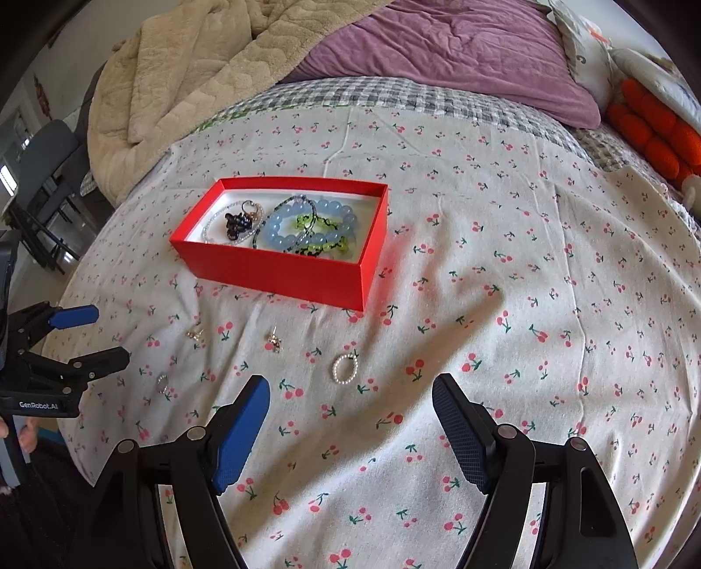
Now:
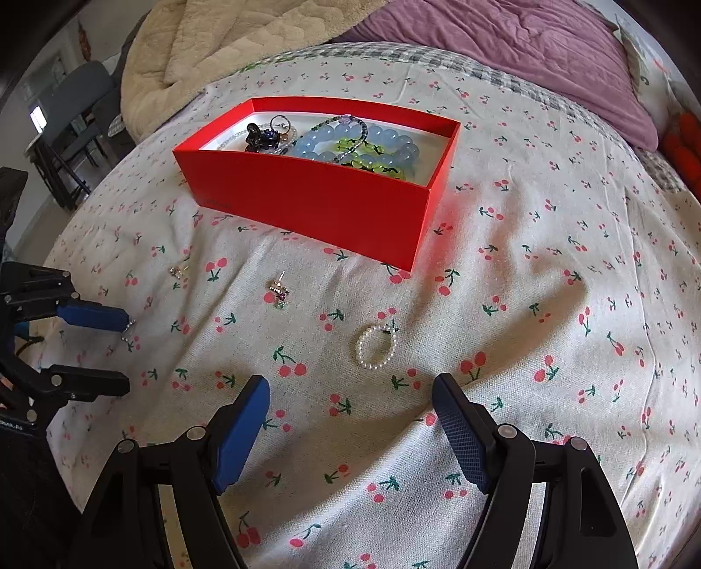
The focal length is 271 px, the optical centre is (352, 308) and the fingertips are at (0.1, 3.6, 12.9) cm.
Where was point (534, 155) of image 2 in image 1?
[463, 181]
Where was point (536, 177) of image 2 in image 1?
[464, 204]
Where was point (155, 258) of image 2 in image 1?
[172, 325]
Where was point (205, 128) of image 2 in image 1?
[189, 215]
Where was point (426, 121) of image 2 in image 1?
[362, 187]
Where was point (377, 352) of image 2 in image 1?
[346, 372]
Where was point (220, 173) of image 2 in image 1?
[212, 258]
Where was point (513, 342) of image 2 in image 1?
[442, 348]
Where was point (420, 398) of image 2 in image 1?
[379, 397]
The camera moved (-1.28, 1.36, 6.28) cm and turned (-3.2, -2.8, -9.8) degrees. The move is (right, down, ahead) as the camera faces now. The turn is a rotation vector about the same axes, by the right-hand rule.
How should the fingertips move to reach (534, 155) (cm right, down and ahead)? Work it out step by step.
In image 1: (463, 181)
Lens distortion: too large to triangulate
Depth by eye: about 18.2 cm
Right of the camera: about 17.2 cm
Down from the camera: about -14.5 cm
Offset = (right, down, depth) - fingertips = (17.2, -14.5, 18.2) - (0.1, 3.6, 12.9) = (17.1, -18.1, 5.3) cm
Between the fingers? no
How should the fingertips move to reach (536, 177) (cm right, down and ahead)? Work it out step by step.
In image 1: (464, 204)
Lens distortion: too large to triangulate
Depth by eye: about 17.4 cm
Right of the camera: about 16.0 cm
Down from the camera: about -11.4 cm
Offset = (right, down, depth) - fingertips = (16.0, -11.4, 17.4) - (0.1, 3.6, 12.9) = (15.9, -15.0, 4.5) cm
Between the fingers? no
